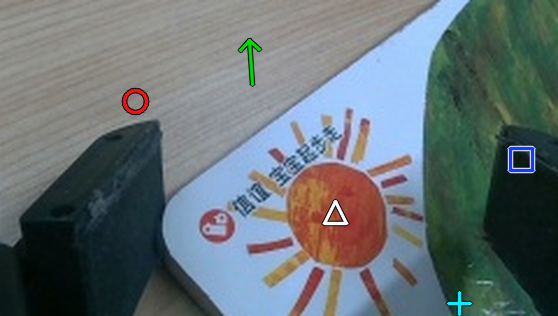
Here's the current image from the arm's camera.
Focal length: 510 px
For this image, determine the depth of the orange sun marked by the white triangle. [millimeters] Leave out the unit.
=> 105
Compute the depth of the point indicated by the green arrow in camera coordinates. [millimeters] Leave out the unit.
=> 138
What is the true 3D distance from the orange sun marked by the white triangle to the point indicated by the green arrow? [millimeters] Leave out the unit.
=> 58
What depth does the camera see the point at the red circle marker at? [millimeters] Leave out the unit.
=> 119
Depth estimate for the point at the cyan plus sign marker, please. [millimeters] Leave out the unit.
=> 101
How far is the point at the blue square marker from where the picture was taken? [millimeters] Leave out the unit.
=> 84
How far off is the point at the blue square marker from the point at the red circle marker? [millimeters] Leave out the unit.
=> 83
